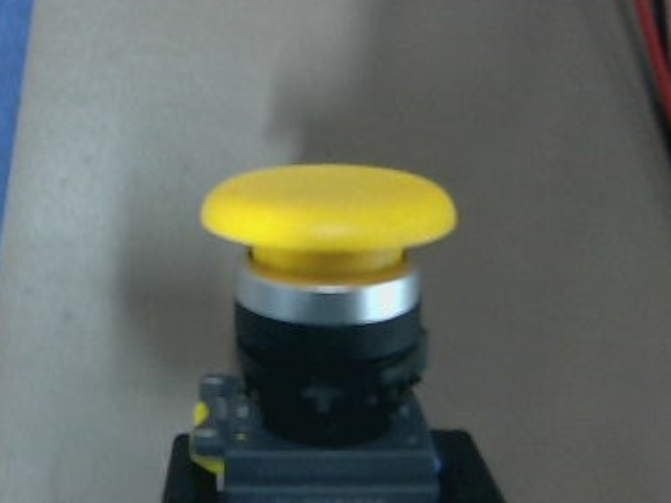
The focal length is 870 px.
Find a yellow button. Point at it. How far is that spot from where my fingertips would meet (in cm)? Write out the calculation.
Where the fingertips would meet: pixel (319, 484), depth ~ 16.0 cm
Yellow button: pixel (307, 217), depth ~ 13.1 cm
Ahead = object depth - fingertip depth = 13.1 - 16.0 = -2.9 cm
Right of the fingertips ~ -0.4 cm
Down from the fingertips ~ -5.1 cm
Total distance = sqrt(ahead**2 + right**2 + down**2) = sqrt((-2.9)**2 + (-0.4)**2 + (-5.1)**2) = 5.9 cm
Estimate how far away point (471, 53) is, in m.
0.184
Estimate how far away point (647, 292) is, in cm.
19.2
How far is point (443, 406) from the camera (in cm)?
19.5
